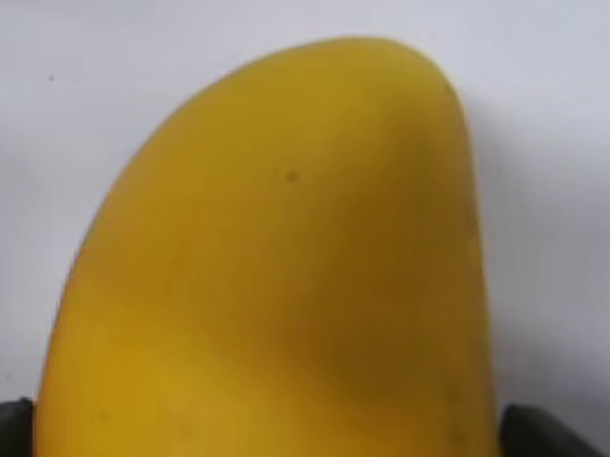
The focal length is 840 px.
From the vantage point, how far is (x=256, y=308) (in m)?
0.091

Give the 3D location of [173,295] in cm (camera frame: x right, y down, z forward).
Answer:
(-1.5, 0.7, 9.2)

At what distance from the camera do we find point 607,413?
0.133 m

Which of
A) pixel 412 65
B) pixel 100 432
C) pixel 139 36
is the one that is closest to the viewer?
pixel 100 432

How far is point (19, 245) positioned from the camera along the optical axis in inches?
6.16

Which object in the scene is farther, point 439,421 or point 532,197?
point 532,197

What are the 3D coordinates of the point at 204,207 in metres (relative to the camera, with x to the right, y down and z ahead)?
(-0.012, -0.002, 0.099)

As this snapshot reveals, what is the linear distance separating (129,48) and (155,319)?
0.278 feet

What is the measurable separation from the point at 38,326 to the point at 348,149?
7.6cm

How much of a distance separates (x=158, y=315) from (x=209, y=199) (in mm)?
17

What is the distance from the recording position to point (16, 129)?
0.532 feet

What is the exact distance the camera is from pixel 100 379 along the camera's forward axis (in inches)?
3.58

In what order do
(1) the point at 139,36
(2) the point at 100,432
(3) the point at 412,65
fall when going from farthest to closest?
(1) the point at 139,36
(3) the point at 412,65
(2) the point at 100,432

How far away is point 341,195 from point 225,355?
2.7 cm

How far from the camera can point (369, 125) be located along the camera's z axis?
11.5 centimetres

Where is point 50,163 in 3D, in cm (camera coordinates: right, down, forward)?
(-4.9, -1.3, 15.9)

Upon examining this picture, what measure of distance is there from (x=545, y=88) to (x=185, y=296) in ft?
0.267

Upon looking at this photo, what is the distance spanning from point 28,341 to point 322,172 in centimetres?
7.7

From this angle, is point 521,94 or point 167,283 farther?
point 521,94

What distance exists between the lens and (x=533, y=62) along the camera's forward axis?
0.481 feet

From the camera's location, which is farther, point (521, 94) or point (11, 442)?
point (521, 94)

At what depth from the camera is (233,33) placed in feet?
0.518

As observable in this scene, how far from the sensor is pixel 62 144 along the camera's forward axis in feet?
0.523
